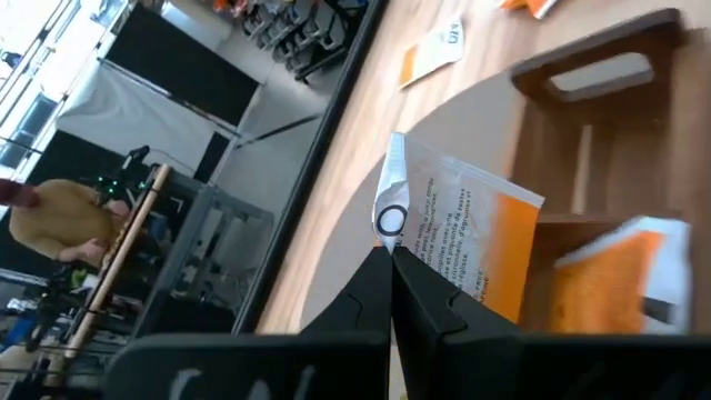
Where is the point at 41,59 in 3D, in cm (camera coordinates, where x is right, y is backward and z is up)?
(-326.7, -367.4, 148.2)

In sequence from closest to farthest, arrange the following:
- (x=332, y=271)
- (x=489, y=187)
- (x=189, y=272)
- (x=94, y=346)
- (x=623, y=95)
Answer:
(x=489, y=187) < (x=623, y=95) < (x=332, y=271) < (x=94, y=346) < (x=189, y=272)

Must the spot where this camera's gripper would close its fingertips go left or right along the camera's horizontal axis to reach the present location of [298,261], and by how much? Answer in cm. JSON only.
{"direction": "left", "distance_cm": 7.9}

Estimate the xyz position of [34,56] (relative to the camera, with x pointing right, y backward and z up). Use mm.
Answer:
(-3313, -3651, 1506)

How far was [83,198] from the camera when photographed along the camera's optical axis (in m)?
2.50

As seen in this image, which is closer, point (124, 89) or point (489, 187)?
point (489, 187)

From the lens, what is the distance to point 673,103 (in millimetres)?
137

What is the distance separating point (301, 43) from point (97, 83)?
253.8 cm

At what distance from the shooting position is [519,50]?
11.30 inches

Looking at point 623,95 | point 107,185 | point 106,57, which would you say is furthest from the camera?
point 106,57

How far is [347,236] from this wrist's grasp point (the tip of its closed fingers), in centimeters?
25.1

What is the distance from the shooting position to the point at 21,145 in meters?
3.54

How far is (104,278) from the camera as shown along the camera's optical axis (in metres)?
2.15

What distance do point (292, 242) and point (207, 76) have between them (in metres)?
4.69

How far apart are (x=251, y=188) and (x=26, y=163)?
89.65 inches

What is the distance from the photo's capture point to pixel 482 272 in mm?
119

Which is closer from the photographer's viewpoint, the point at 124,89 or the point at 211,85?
the point at 124,89

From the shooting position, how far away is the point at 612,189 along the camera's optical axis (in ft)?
0.60

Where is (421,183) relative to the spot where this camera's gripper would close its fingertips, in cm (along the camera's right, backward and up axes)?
(1.0, -0.4, 2.5)

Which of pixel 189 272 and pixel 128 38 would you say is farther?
pixel 128 38

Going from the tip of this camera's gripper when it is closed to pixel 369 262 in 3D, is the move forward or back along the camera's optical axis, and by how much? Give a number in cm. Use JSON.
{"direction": "back", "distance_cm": 1.8}

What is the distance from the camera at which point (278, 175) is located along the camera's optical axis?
122.26 inches

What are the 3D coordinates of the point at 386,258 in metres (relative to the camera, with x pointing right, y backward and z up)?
(0.007, -0.095, -0.015)

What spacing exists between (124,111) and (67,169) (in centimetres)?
84.7

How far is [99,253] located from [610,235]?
9.869 ft

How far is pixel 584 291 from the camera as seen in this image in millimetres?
137

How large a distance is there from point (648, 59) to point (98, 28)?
17.064 ft
